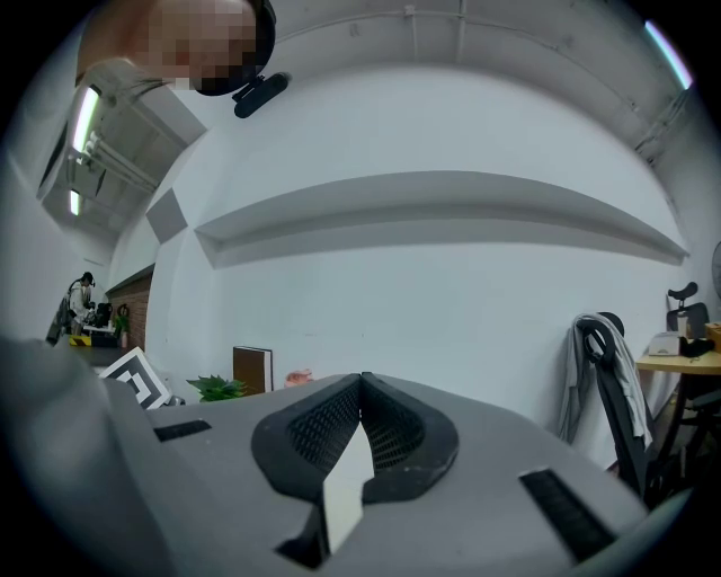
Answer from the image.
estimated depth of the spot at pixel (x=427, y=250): 509 mm
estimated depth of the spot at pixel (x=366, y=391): 95 mm
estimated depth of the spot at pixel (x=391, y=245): 534 mm
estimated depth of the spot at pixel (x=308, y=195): 486 mm
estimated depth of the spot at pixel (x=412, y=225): 533 mm
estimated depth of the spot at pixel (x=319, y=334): 522 mm
